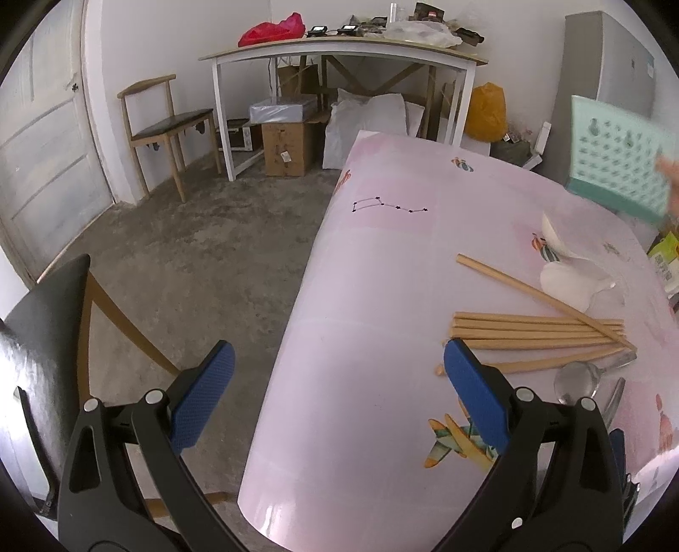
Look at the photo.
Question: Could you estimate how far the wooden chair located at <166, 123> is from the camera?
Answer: 0.945 m

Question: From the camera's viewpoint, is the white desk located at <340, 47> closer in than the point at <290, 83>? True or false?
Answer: true

